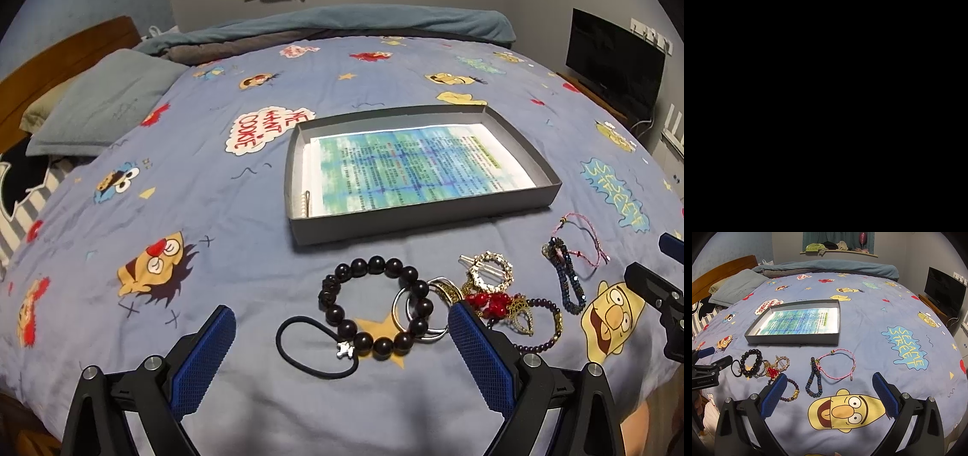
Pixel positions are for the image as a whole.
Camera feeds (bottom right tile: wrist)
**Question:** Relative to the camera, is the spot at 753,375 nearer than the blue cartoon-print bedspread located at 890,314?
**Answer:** Yes.

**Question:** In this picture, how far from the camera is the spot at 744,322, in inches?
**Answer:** Approx. 14.6 in.

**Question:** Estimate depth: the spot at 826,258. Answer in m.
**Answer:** Approx. 1.650 m.

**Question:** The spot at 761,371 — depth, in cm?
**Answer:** Approx. 21.1 cm.

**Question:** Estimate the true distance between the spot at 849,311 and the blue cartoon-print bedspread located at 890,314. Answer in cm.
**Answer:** Approx. 16.7 cm.

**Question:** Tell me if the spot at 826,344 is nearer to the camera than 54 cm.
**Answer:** Yes.

